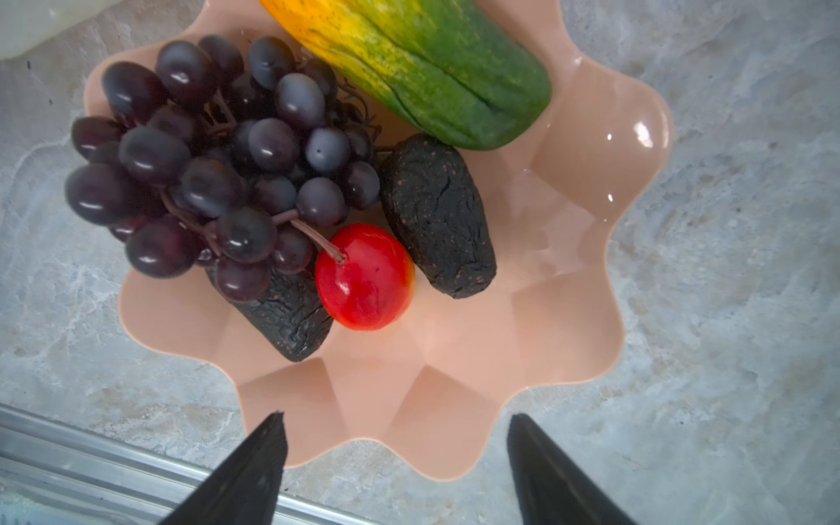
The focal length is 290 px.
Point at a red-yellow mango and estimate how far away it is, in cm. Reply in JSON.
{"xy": [363, 278], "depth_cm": 12.8}
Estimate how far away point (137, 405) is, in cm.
23.5
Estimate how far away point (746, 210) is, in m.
0.194
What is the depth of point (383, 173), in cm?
14.7
